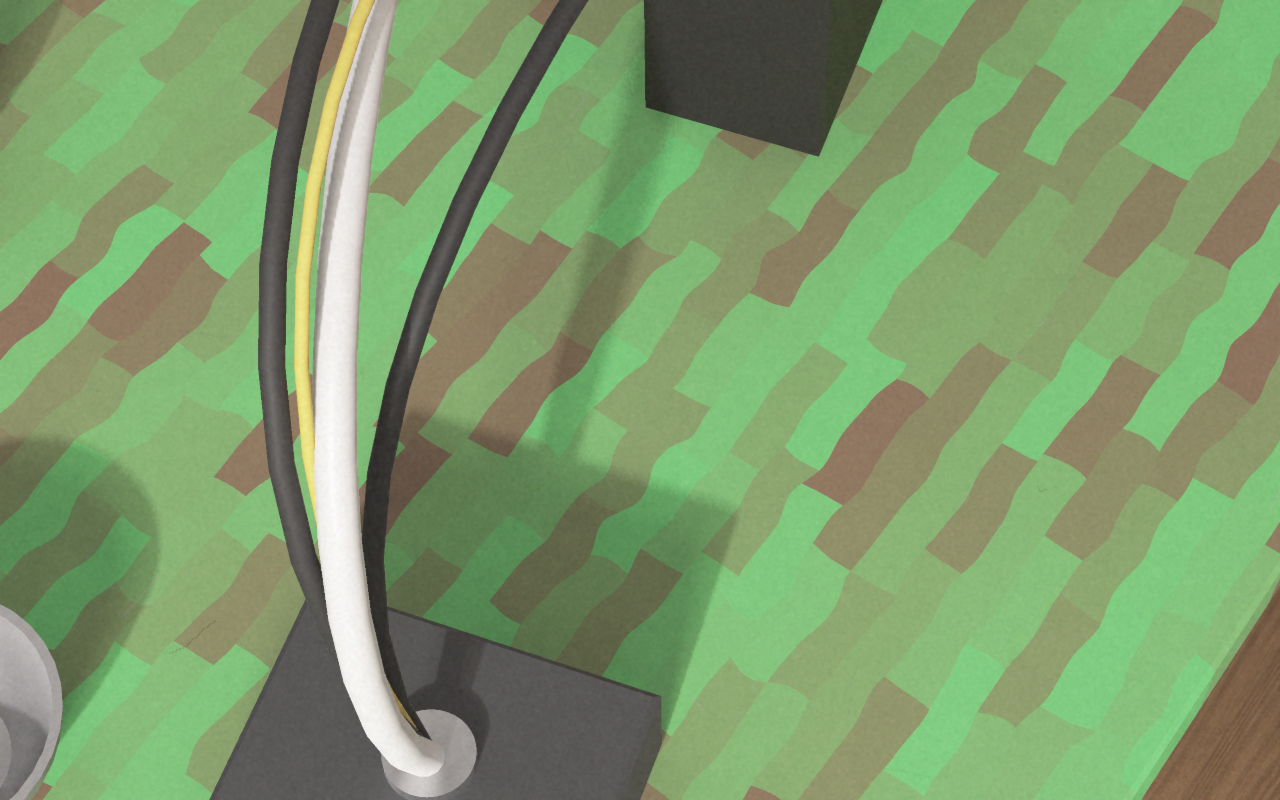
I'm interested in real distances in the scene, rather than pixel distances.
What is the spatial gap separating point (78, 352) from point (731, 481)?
219 millimetres

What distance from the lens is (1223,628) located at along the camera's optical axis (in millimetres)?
819

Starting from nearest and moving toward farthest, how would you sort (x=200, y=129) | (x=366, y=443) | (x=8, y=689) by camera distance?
(x=8, y=689)
(x=366, y=443)
(x=200, y=129)

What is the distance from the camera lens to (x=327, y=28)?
63.6cm

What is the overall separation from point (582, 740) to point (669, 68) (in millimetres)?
252

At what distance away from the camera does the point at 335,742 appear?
0.76 meters

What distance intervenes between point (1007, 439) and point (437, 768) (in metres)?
0.22

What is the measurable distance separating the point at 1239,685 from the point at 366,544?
1112 millimetres

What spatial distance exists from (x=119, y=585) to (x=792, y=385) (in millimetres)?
223

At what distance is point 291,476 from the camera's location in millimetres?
647

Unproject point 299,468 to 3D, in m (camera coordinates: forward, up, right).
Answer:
(0.851, -0.022, -0.109)

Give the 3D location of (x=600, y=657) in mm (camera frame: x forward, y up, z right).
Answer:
(815, -79, -12)

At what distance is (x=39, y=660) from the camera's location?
784 mm

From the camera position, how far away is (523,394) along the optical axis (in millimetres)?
865

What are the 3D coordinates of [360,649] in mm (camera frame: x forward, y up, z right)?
(672, -63, -70)

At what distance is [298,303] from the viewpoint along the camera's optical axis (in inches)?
24.74

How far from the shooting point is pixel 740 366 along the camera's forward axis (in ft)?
2.85

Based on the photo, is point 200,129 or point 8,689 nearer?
point 8,689

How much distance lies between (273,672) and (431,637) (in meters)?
0.05

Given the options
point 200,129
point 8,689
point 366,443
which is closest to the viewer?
point 8,689

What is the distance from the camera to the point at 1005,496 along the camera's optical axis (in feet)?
2.77

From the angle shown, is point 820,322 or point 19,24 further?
point 19,24
